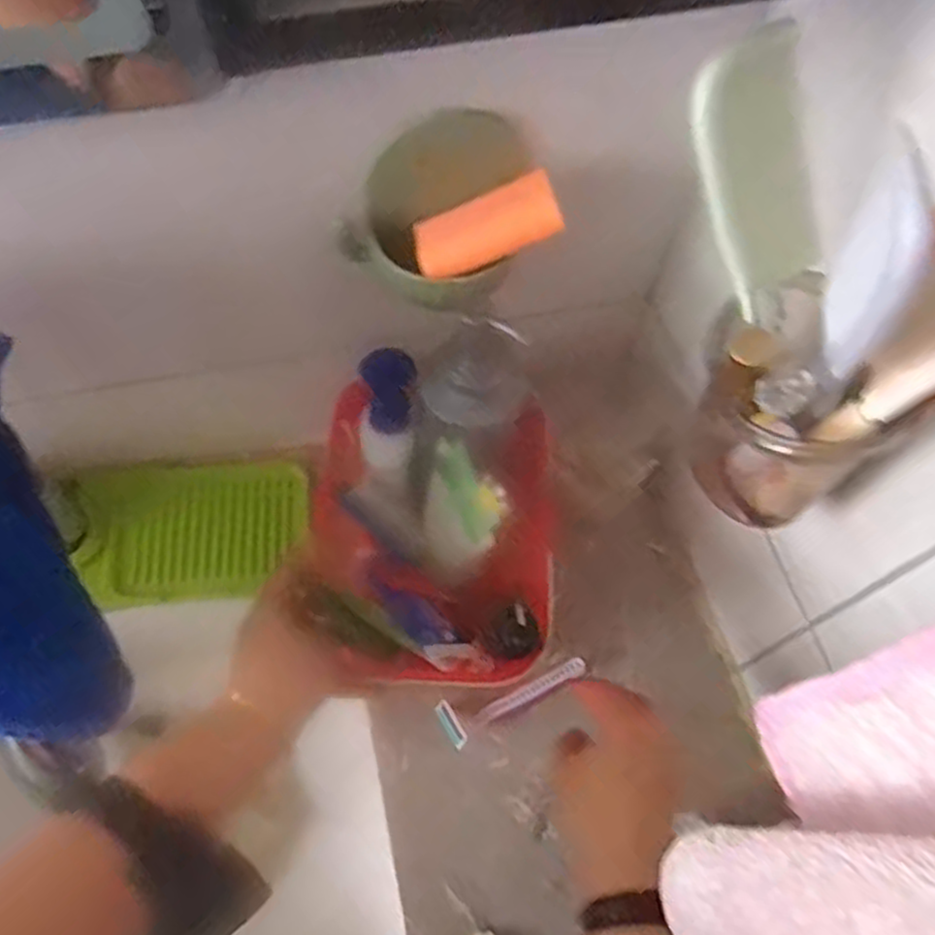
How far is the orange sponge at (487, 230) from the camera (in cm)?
42.5
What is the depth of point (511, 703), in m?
0.552
